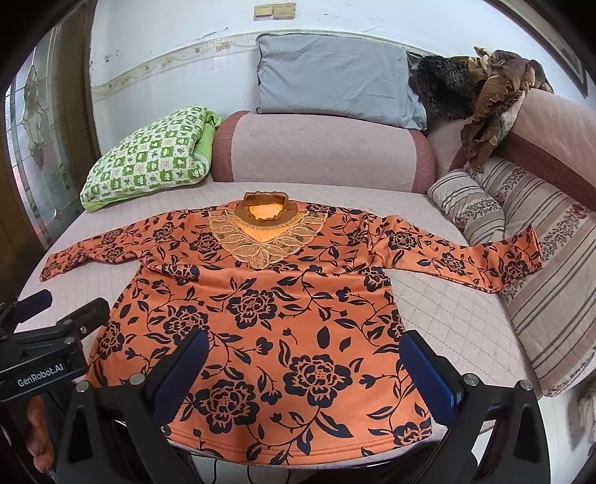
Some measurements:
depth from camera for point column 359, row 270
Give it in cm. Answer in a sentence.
The camera's distance to point column 359, row 270 comes out to 38.8cm.
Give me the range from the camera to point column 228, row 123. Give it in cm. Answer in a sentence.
Measured from the camera, point column 228, row 123 is 70.5cm away.
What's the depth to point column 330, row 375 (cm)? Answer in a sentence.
Point column 330, row 375 has a depth from the camera of 25.5cm.
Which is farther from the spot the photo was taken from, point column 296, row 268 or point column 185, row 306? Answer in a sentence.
From the camera's viewpoint, the farther of point column 296, row 268 and point column 185, row 306 is point column 296, row 268.
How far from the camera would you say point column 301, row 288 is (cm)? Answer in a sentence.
In this image, the depth of point column 301, row 288 is roughly 34.9cm.
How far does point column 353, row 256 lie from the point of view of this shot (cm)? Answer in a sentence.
Along the camera's viewing axis, point column 353, row 256 is 40.7cm out.
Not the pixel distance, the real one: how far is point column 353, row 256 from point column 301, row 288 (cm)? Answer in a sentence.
A straight line from point column 353, row 256 to point column 301, row 288 would be 12.2cm long.
